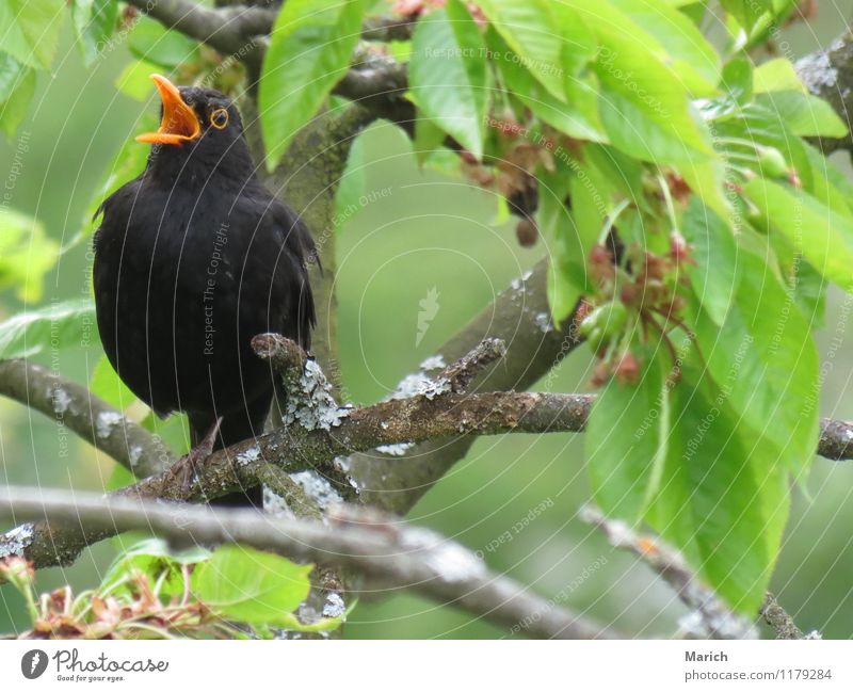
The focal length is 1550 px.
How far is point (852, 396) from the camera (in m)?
0.757
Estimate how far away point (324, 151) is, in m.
0.798
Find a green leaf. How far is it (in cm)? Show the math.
Position in the image: (721, 494)
Edge pixels: (687, 361), (751, 613)
Size in pixels = sqrt((751 - 687)^2 + (613 - 361)^2) = 260 px
Physical size: about 9.5 cm
Depth = focal length * physical size / size in pixels = 1550 * 9.5 / 260 = 56.6 cm
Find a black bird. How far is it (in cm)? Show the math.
Position in the image: (199, 273)
Edge pixels: (190, 87), (228, 500)
Size in pixels = sqrt((228 - 190)^2 + (500 - 87)^2) = 415 px
Physical size: about 19.9 cm
Depth = focal length * physical size / size in pixels = 1550 * 19.9 / 415 = 74.3 cm
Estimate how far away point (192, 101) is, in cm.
74.4
